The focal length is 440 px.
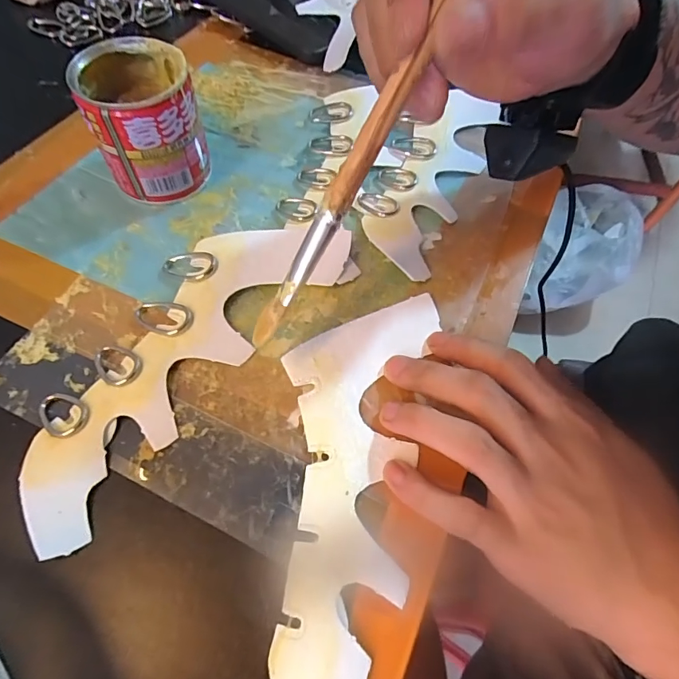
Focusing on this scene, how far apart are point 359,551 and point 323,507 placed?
2.4 centimetres

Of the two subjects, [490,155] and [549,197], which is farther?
[549,197]

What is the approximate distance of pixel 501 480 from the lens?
19.2 centimetres

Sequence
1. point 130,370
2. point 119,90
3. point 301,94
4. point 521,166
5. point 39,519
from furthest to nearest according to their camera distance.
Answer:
1. point 301,94
2. point 119,90
3. point 521,166
4. point 130,370
5. point 39,519

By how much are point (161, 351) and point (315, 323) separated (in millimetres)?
85

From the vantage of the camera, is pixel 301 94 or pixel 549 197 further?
pixel 301 94

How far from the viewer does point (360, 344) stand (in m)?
0.248

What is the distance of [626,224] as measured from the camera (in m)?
1.115

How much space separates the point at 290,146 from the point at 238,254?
11.6 cm

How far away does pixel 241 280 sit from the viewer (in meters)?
0.258

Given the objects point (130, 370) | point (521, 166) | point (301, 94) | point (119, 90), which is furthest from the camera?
point (301, 94)

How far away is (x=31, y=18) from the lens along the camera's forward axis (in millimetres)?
389

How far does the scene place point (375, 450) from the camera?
0.723 feet

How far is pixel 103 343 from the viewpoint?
0.795 feet

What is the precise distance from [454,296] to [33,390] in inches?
9.33

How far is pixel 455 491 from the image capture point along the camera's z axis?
21.6 centimetres

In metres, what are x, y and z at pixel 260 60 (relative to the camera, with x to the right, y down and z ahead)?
(-0.068, -0.239, 0.381)

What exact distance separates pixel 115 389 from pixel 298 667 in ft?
0.494

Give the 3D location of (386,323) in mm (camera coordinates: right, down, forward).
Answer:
(27, -9, 255)

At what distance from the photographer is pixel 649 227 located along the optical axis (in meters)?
1.378

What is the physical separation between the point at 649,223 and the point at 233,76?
4.755ft

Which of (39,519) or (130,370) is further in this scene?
(130,370)

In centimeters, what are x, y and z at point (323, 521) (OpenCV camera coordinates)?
(-0.7, 8.2, 20.1)
